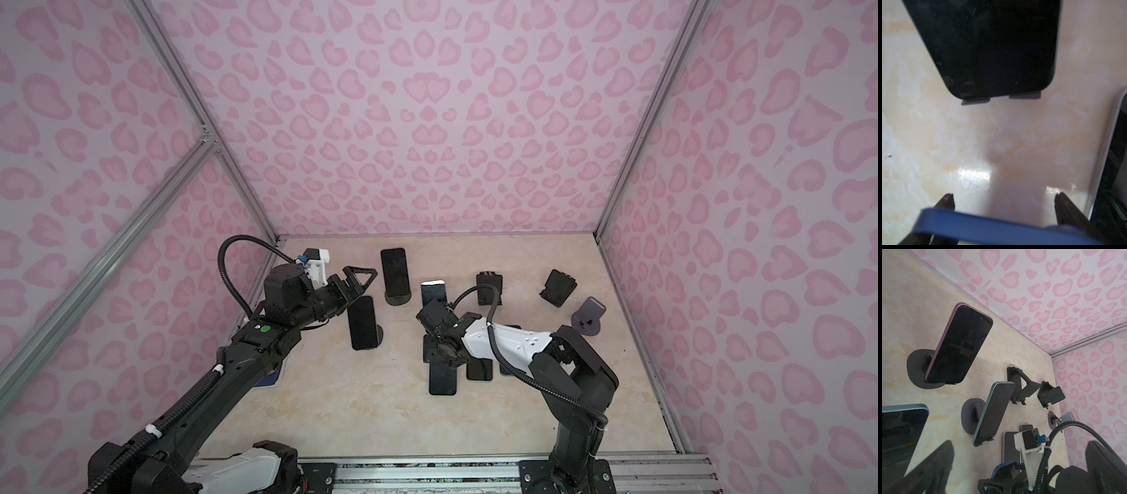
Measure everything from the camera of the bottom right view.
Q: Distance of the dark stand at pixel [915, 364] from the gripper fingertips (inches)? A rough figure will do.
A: Right now, the dark stand at pixel [915, 364] is 11 inches from the gripper tips.
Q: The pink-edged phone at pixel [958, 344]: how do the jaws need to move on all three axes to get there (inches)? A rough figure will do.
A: Relative to the gripper's fingertips, the pink-edged phone at pixel [958, 344] is positioned 4 inches left, 1 inch up and 7 inches forward.
